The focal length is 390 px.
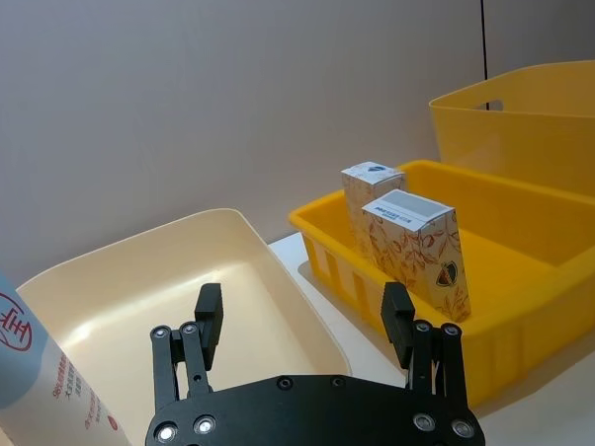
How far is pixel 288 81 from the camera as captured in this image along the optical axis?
46.2 cm

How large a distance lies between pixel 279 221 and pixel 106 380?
27.0 centimetres

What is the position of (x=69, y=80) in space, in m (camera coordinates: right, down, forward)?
(-0.226, -0.142, 0.378)

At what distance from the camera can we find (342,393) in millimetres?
124

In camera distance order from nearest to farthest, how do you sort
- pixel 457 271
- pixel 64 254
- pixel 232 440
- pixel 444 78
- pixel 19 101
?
pixel 232 440
pixel 457 271
pixel 19 101
pixel 64 254
pixel 444 78

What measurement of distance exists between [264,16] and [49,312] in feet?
1.311

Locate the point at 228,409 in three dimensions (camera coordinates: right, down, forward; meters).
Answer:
(-0.021, 0.058, 0.119)

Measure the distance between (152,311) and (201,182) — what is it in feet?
0.521

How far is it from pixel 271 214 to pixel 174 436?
406 millimetres

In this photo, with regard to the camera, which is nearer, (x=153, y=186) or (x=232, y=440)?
(x=232, y=440)

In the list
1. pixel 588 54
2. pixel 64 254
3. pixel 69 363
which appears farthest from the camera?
pixel 588 54

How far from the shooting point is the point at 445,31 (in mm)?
525

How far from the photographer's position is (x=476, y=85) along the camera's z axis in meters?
0.524

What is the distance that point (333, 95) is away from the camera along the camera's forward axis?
491mm

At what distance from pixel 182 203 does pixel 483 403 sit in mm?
361

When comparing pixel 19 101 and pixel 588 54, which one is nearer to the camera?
pixel 19 101

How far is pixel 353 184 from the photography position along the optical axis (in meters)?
0.369

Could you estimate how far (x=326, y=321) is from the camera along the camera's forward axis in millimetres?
356

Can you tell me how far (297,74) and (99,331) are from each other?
1.224 feet

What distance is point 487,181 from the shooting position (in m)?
0.368

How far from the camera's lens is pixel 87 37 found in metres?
0.372

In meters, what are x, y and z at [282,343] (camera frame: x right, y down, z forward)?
(-0.013, 0.105, 0.338)

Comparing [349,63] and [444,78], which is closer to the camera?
[349,63]
